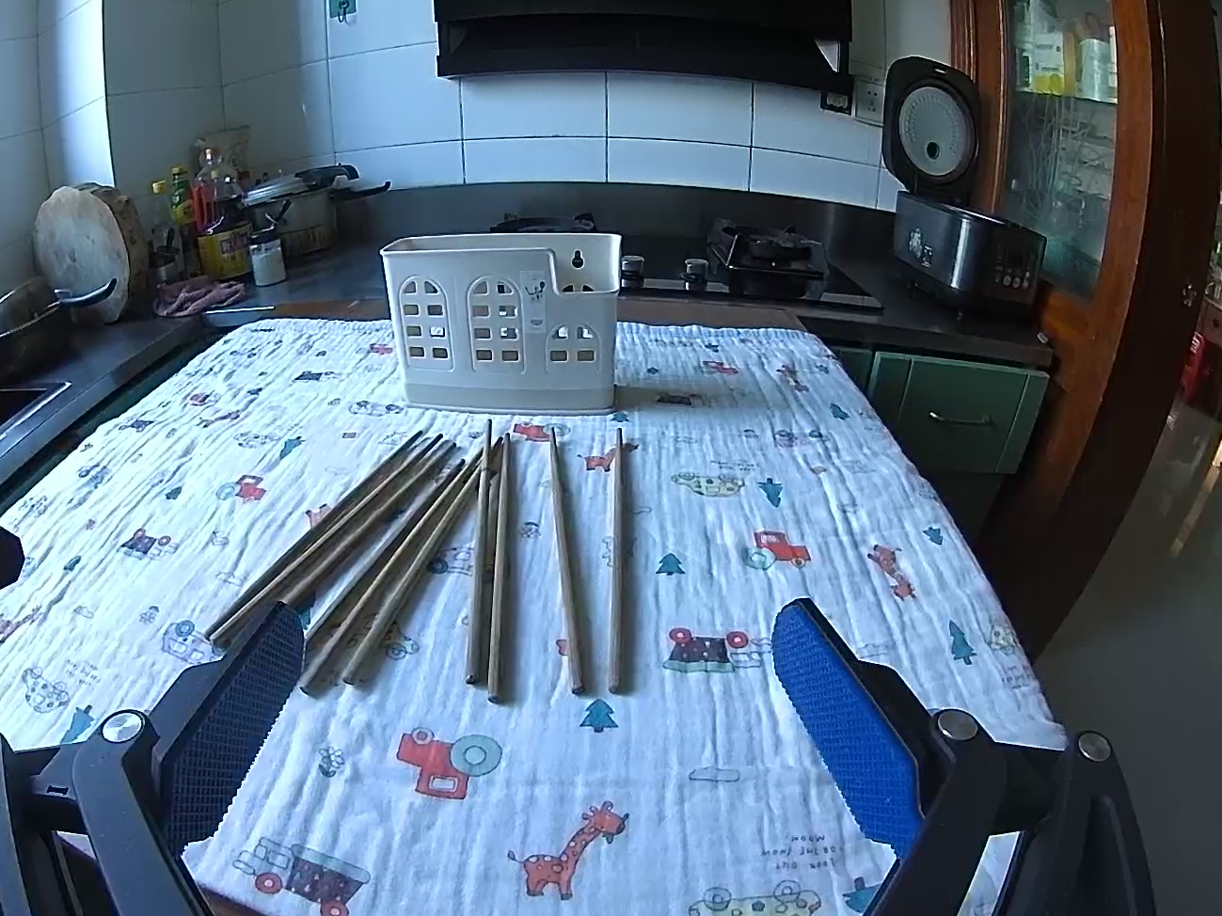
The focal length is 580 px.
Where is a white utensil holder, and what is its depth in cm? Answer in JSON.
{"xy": [505, 323], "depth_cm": 46.2}
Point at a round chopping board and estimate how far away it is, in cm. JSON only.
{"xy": [87, 229], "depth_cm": 80.0}
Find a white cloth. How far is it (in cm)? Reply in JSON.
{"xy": [771, 488], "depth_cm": 38.7}
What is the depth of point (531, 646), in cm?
28.3
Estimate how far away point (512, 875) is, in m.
0.179
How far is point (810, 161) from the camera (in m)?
1.110
